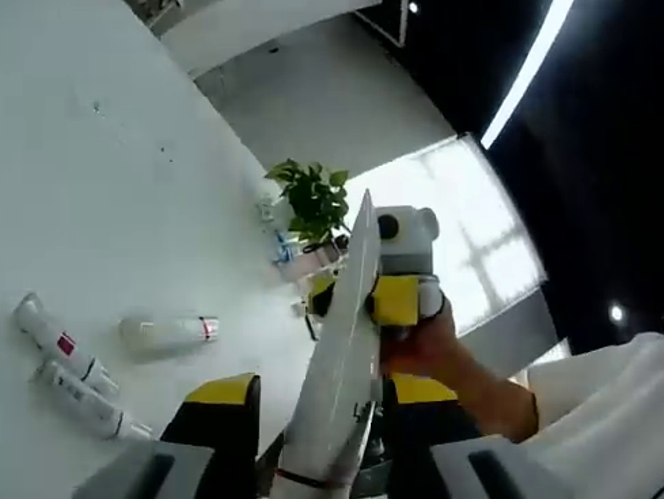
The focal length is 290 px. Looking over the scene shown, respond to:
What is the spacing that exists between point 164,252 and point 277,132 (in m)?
2.623

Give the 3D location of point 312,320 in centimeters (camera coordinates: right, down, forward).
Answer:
(-7.1, 27.0, 107.1)

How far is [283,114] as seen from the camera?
273.7 centimetres

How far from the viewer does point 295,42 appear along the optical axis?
9.484 feet

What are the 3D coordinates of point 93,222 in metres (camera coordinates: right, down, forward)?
(-0.285, -0.032, 0.254)

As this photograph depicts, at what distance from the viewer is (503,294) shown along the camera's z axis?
2.325 meters

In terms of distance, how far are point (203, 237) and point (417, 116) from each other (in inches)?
107.40

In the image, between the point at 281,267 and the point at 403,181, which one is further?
the point at 403,181

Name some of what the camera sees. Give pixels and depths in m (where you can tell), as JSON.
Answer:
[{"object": "white table", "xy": [34, 173]}, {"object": "long white tube", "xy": [340, 350], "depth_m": 0.114}, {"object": "white bottle", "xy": [170, 332], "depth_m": 0.281}, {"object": "small potted plant", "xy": [312, 200], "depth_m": 1.055}]

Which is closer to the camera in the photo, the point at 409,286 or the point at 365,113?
the point at 409,286

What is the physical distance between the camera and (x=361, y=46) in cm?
282.3

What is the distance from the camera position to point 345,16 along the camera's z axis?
2.940 m

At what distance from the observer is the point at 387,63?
2758mm

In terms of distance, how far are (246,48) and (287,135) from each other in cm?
102.2

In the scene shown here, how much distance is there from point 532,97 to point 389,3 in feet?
6.261

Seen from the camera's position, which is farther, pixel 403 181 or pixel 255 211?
pixel 403 181

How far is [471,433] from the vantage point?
0.211 ft

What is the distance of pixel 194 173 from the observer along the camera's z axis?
0.625m
